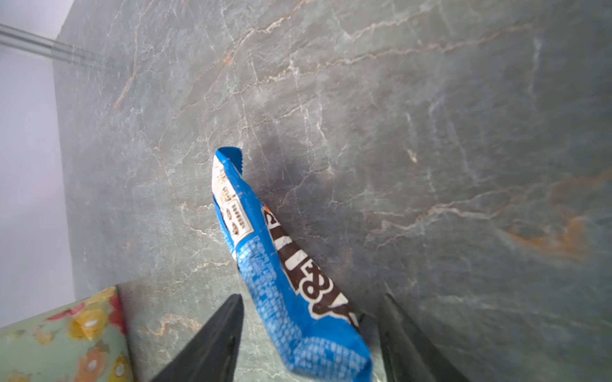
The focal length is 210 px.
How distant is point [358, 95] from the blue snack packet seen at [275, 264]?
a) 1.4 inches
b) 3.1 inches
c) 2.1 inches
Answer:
b
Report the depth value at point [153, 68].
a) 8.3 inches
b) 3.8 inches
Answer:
a
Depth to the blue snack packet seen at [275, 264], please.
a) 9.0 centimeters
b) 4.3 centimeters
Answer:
a
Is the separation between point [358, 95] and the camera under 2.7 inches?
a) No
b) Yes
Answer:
a
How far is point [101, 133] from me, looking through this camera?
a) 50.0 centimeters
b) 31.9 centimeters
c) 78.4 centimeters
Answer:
b
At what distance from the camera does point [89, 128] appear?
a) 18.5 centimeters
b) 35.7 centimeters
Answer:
b
